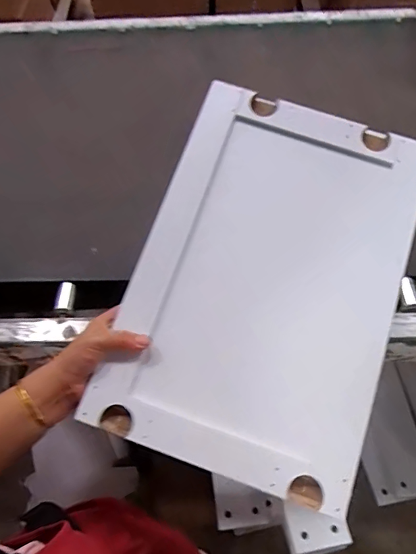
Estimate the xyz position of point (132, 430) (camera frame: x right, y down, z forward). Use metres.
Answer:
(-0.074, 0.150, 0.425)

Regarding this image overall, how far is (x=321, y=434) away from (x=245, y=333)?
0.121 meters

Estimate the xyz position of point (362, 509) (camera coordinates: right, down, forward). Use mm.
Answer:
(471, 711, 1342)

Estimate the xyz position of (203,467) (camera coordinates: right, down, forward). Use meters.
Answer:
(-0.004, 0.183, 0.419)

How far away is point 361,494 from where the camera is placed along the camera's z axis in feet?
4.391

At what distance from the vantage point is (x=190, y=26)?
1.242m

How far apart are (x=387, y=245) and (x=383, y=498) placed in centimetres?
101.2

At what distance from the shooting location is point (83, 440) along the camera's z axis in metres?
1.314

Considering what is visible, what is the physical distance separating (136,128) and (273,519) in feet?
4.145

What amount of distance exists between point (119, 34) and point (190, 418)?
119.9 centimetres

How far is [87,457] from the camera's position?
1316 mm

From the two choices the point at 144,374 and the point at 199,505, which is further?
the point at 199,505

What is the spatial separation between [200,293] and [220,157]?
156 millimetres

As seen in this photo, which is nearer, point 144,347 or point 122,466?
point 144,347

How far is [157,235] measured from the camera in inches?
18.50

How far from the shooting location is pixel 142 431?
426 mm

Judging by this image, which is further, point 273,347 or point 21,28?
point 21,28

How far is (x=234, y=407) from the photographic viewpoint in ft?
1.427

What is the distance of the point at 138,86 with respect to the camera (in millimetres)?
1308

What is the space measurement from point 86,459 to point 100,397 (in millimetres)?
1014

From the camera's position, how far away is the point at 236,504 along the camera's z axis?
42.05 inches
